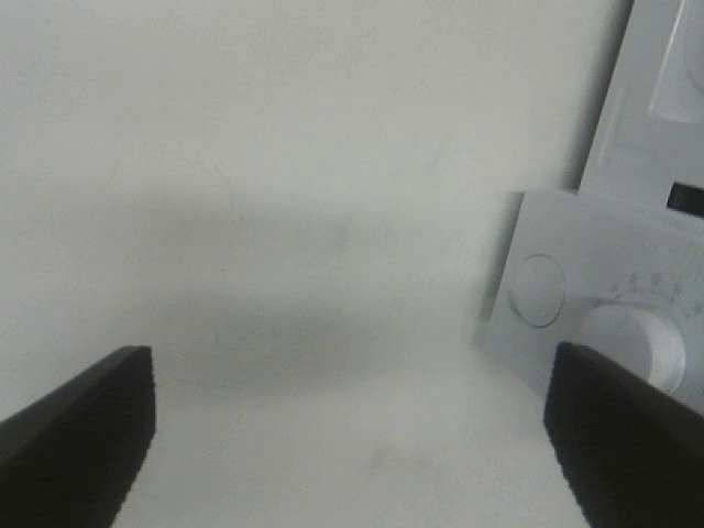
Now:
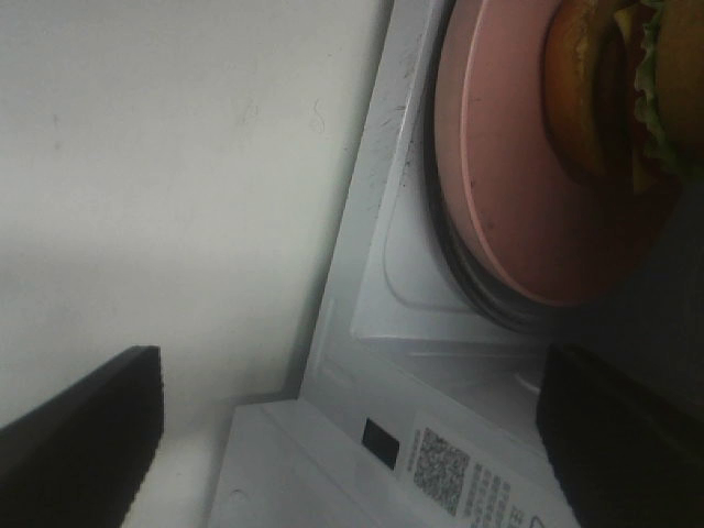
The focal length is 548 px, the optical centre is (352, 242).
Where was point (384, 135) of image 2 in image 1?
out of view
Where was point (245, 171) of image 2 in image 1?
out of view
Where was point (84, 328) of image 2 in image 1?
[411, 88]
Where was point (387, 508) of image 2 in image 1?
out of view
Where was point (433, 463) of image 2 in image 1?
out of view
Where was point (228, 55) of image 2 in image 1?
out of view
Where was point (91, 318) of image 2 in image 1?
[417, 80]
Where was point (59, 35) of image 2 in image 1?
out of view
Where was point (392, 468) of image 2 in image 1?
out of view
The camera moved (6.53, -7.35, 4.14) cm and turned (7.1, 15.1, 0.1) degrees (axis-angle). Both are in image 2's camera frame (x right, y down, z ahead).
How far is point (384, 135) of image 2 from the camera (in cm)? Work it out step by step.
Same point in image 1: out of view, so can't triangulate
Estimated depth ≈ 21.7 cm
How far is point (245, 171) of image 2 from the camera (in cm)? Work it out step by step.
Same point in image 1: out of view, so can't triangulate
Estimated depth ≈ 25.0 cm
